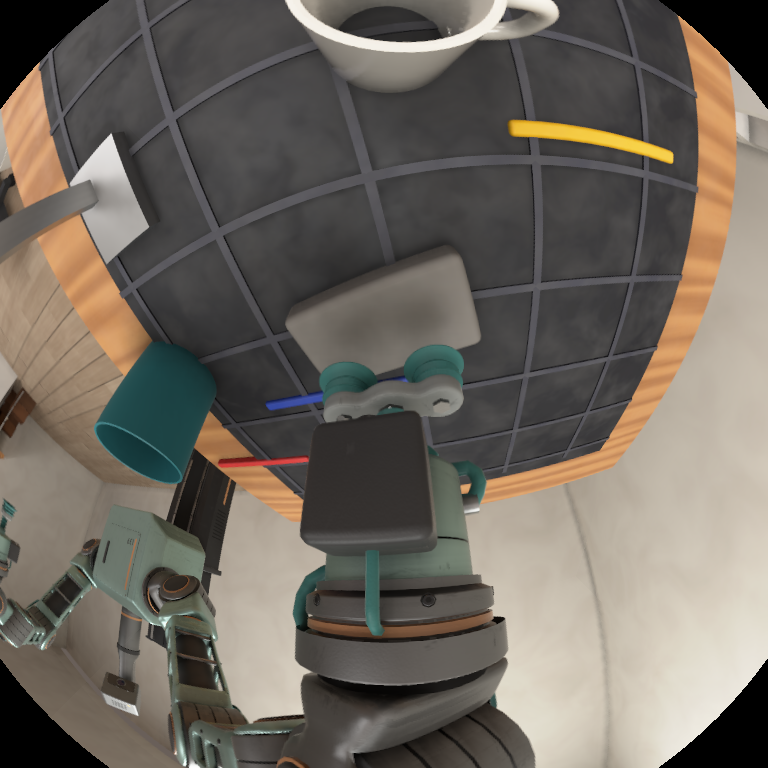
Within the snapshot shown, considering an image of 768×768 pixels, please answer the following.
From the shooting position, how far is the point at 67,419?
1.62m

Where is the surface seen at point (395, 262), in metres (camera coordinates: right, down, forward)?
(0.007, -0.075, 0.166)

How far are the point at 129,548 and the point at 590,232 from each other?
931 millimetres

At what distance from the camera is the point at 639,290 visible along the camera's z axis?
169 mm

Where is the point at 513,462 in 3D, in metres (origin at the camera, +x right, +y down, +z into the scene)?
(0.181, 0.110, 0.360)

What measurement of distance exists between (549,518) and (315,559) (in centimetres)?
169.1

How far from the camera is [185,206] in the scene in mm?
126

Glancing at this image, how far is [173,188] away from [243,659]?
2.58 m

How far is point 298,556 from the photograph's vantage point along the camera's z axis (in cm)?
180.1

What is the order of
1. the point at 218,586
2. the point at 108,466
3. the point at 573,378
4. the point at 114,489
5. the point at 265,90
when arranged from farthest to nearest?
the point at 114,489 > the point at 108,466 > the point at 218,586 > the point at 573,378 > the point at 265,90

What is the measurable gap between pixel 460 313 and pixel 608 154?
0.16m

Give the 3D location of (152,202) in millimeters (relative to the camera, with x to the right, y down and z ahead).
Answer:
(-155, -121, 117)

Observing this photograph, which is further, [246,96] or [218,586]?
[218,586]

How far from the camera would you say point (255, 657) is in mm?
1220

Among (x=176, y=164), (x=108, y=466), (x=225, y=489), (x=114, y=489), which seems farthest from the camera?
(x=114, y=489)

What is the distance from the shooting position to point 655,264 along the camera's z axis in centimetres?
14.9

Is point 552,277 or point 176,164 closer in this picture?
point 176,164

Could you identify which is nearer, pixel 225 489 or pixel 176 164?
pixel 176 164

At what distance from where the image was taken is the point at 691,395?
553mm

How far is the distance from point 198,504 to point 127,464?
67.2 centimetres

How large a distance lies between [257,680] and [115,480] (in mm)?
3407

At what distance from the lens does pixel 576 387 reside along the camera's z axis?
25.4cm

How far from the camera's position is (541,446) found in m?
0.33
